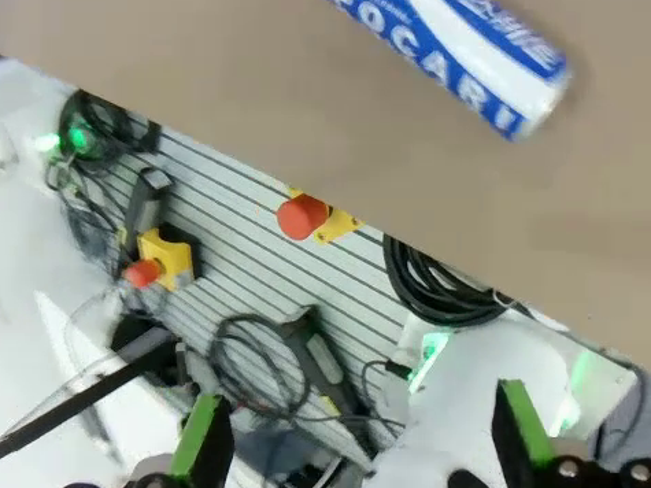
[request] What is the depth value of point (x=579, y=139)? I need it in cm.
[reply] Roughly 22.4 cm.
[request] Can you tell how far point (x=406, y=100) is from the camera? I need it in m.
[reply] Roughly 0.273 m.
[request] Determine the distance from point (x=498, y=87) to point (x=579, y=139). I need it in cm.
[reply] Roughly 7.5 cm.
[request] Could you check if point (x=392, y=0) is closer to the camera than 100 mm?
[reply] No.
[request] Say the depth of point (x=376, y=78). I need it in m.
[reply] Roughly 0.277 m.
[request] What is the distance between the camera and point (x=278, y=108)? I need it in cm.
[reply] Roughly 33.1 cm.
